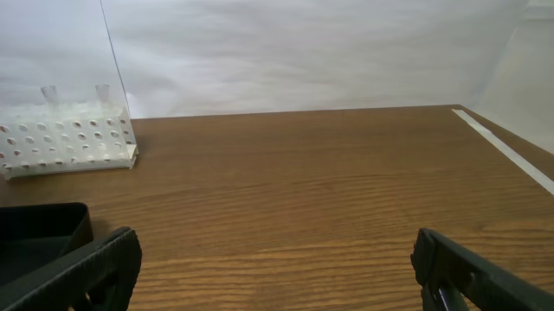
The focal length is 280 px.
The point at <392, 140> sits 540 millimeters from the camera.
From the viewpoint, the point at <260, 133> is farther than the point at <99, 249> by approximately 476 millimeters.
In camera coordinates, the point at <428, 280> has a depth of 89 millimeters.
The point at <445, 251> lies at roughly 81 millimeters from the camera.
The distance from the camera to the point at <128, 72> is 557 millimeters.
